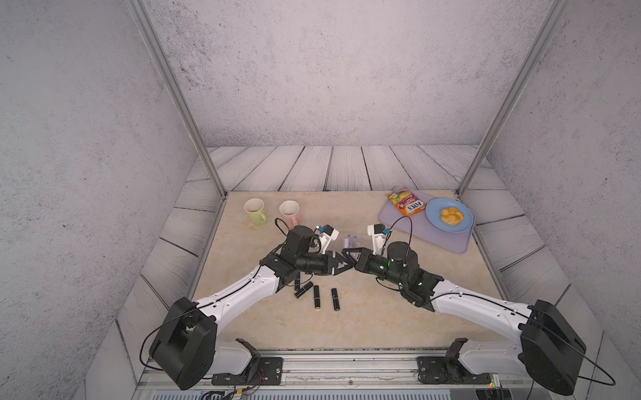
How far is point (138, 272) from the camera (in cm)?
72.0
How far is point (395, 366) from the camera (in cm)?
76.1
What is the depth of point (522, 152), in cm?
88.2
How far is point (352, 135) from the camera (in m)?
1.04
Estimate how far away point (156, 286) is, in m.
0.80
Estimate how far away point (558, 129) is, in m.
0.74
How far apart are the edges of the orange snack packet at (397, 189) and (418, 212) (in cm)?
14.4
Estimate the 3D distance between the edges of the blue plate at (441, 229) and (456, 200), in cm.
19.2
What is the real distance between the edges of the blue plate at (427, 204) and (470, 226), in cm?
19.7
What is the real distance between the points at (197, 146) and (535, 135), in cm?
123.4
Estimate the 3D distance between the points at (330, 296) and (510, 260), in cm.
68.9
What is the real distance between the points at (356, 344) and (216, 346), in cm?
45.3
